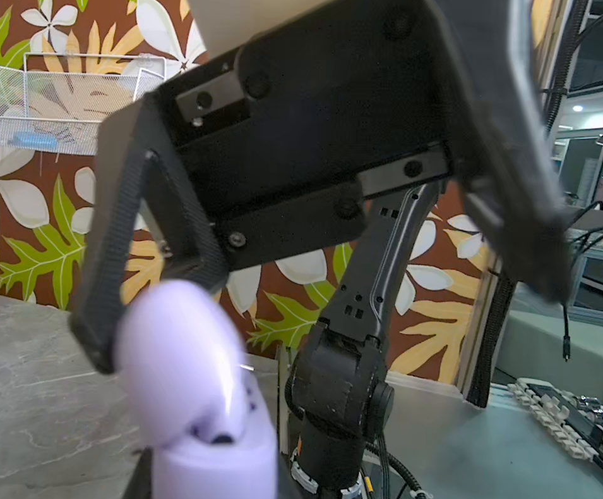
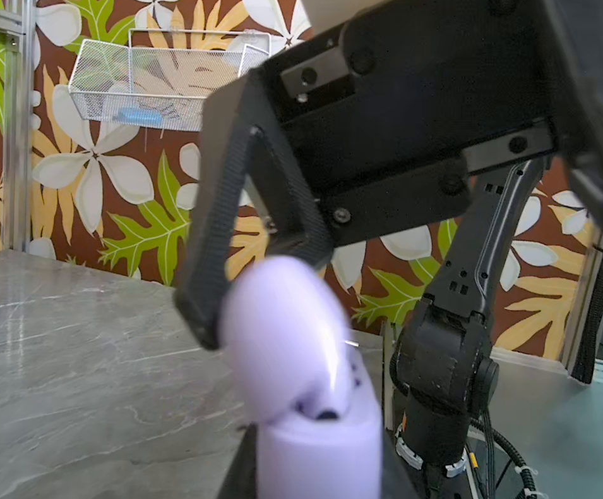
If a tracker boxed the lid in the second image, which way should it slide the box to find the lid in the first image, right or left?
left
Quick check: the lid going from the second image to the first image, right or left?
left
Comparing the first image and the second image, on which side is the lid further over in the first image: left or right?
left
